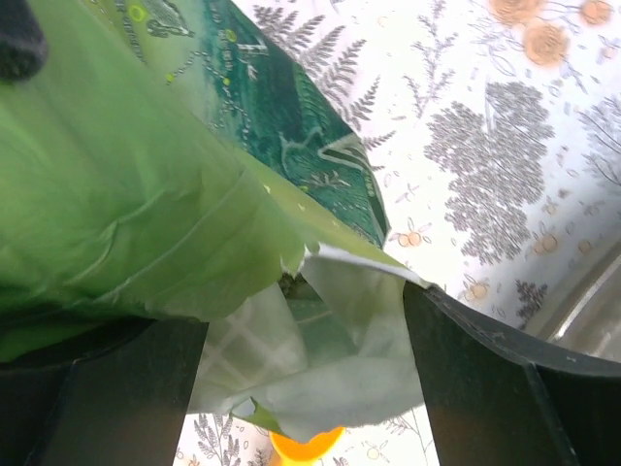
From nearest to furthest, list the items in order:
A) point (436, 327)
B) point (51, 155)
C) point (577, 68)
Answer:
point (51, 155) < point (436, 327) < point (577, 68)

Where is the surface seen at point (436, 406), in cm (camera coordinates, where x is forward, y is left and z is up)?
(11.5, -3.8, -5.1)

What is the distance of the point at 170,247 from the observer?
0.079m

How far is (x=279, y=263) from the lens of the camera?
3.82 inches

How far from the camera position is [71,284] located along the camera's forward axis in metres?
0.069

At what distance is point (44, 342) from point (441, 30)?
30.4cm

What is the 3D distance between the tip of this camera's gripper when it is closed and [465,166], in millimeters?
187

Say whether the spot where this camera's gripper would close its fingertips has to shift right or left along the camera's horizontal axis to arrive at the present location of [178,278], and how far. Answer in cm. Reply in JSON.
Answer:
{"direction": "left", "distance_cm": 2.8}

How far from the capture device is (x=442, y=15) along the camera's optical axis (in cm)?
27.6

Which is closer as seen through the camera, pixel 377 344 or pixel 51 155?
pixel 51 155

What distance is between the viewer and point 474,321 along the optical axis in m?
0.099

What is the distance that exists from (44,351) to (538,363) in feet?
0.315

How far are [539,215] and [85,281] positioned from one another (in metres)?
0.292

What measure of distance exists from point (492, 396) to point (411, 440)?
0.247 meters

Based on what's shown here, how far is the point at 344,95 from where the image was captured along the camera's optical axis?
287mm

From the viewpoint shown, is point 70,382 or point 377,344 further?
point 377,344

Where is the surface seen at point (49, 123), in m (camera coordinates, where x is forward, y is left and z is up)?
(0.056, 0.039, 0.017)

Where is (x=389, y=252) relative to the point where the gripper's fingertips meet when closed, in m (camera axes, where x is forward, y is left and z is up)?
(0.138, -0.060, 0.007)

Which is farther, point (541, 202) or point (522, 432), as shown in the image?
point (541, 202)

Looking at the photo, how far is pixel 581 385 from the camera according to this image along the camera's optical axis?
5.3 centimetres

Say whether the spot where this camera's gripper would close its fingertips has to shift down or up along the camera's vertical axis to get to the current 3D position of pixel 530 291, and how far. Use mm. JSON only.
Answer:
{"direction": "down", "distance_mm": 21}

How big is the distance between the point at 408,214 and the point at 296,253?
0.202 m

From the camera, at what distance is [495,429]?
7.8 cm

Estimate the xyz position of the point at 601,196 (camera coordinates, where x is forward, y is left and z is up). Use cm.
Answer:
(26.8, -20.7, 2.9)

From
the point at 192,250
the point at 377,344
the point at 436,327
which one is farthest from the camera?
the point at 377,344

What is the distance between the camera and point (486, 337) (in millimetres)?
89

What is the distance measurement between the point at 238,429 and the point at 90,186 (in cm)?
29.2
